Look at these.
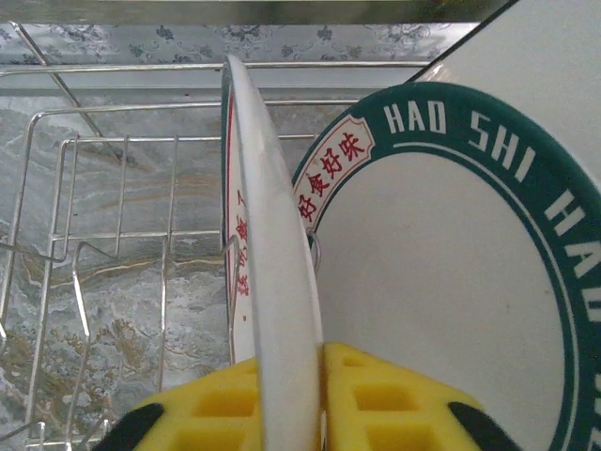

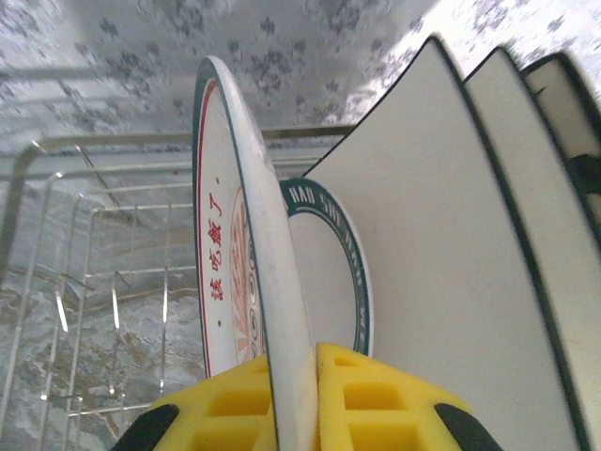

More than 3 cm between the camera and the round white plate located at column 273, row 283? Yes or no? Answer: Yes.
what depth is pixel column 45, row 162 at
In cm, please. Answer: 38.3 cm.
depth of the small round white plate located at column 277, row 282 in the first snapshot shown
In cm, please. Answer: 6.7 cm.
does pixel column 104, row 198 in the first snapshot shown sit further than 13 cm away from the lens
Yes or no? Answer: Yes.
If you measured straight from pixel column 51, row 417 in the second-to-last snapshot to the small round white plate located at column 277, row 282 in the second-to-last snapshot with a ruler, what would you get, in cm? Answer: 23.1 cm.
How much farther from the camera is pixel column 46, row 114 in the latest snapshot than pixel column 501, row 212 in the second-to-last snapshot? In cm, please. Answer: 23.9 cm.
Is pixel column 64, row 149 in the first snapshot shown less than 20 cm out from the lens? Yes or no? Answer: No.
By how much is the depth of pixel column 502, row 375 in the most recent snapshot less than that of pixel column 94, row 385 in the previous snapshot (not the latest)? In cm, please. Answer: 8.1 cm.
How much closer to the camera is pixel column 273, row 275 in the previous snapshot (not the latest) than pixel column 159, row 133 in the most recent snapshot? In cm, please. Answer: 20.6 cm.
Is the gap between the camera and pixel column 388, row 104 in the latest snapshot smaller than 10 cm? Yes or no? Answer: No.
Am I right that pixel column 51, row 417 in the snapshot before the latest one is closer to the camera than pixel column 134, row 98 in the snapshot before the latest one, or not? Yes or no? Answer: Yes.
